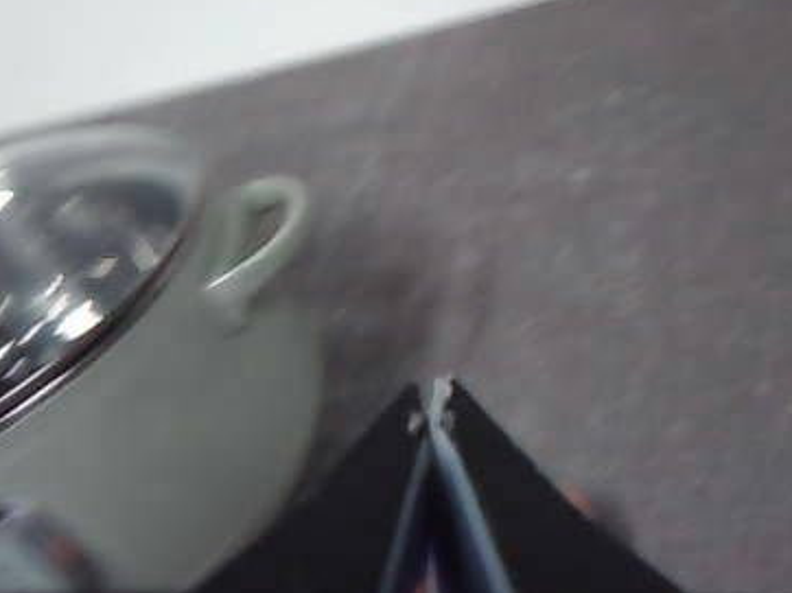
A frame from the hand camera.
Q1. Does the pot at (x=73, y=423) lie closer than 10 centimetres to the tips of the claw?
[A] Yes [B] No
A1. B

